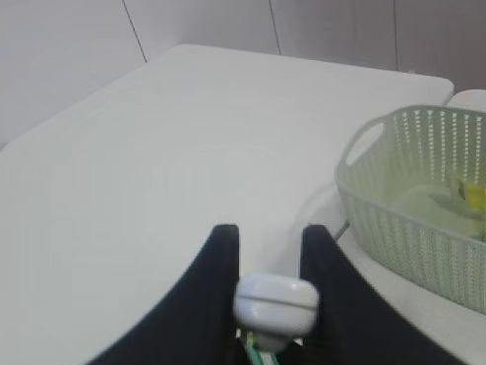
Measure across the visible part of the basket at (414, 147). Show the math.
Real size ≈ 17.2 cm
Edges: (446, 298), (477, 112)
Apparent size = √((477 − 446)² + (298 − 112)²) = 189 px
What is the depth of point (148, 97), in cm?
82.4
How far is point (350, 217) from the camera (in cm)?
42.1
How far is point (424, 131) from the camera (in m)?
0.486
